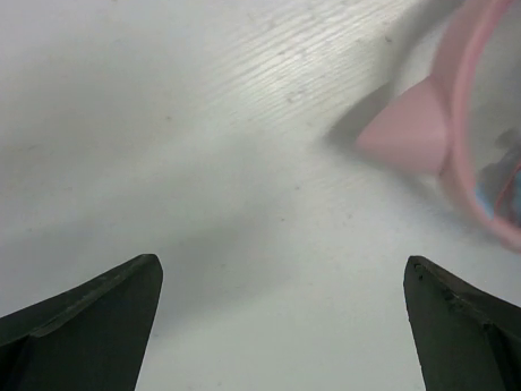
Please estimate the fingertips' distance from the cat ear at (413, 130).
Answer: 10.3 centimetres
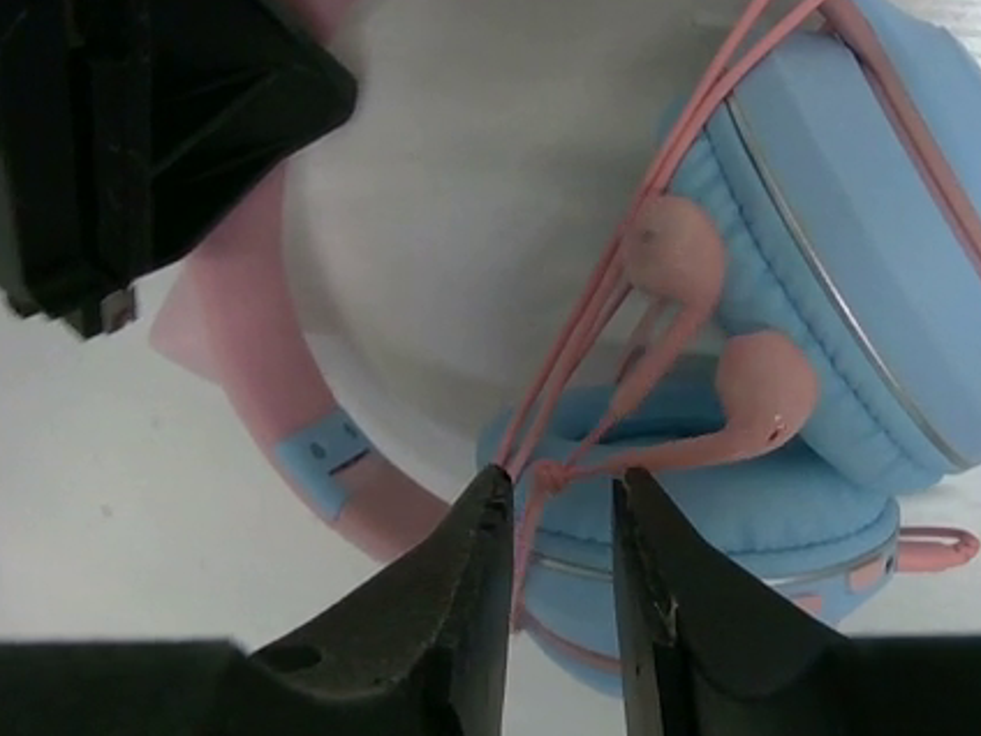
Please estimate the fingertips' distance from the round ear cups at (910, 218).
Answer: 7.1 centimetres
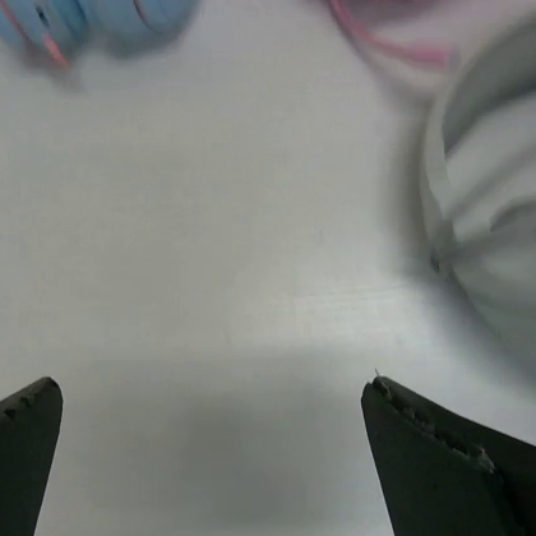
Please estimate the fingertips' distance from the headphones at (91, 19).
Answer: 28.2 centimetres
